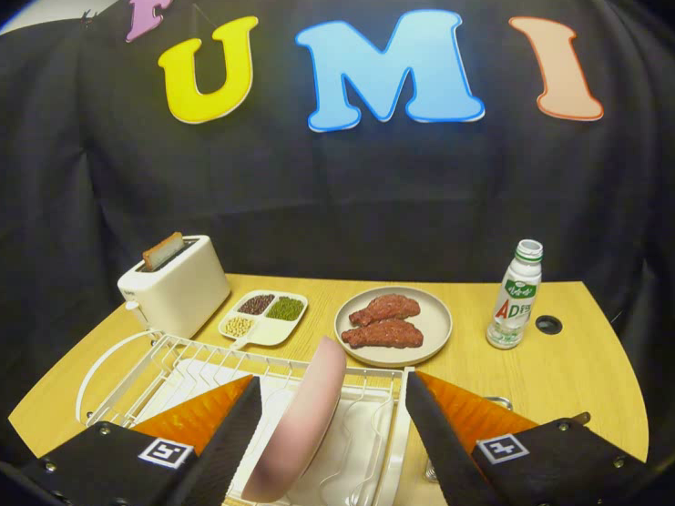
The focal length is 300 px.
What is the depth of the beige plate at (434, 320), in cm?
52.5
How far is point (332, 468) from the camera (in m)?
0.264
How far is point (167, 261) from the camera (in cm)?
52.5
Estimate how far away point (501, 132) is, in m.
0.474
